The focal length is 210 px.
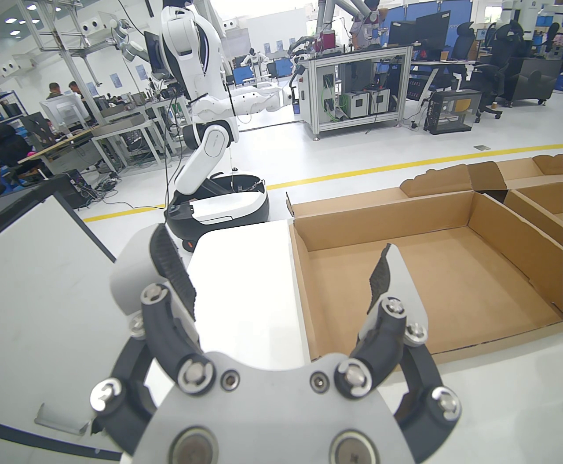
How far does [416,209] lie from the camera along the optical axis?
0.350 metres

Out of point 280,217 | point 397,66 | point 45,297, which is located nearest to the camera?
point 45,297

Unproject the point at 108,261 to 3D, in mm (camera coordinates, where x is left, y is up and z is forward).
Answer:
(400, -63, 492)

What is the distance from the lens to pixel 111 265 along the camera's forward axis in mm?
496

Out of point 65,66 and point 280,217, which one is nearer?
point 280,217

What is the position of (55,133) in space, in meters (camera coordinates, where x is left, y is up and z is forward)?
(3.226, 1.491, 2.839)

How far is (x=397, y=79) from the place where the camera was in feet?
8.607

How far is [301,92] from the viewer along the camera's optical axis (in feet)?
9.624

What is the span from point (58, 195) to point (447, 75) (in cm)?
399.9

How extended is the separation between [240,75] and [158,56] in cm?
440.7

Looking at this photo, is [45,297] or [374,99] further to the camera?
[374,99]

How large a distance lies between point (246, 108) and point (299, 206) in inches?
26.08

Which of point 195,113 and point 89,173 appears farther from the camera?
point 89,173

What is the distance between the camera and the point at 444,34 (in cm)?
200.1

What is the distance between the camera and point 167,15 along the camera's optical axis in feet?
2.666

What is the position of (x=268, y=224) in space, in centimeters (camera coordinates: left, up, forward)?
(1.3, 2.2, 46.5)

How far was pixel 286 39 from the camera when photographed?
409.7 cm

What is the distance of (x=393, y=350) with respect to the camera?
0.067 meters

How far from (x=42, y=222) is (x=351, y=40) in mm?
3960

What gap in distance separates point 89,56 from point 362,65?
15.103 ft

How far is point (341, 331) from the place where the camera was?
26.1 cm

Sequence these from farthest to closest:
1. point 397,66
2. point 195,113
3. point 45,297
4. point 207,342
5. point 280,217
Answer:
point 397,66, point 280,217, point 195,113, point 45,297, point 207,342

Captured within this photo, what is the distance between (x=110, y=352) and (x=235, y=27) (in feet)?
18.553
